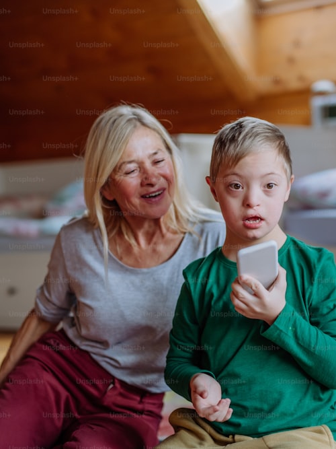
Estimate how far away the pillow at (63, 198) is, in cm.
374.8
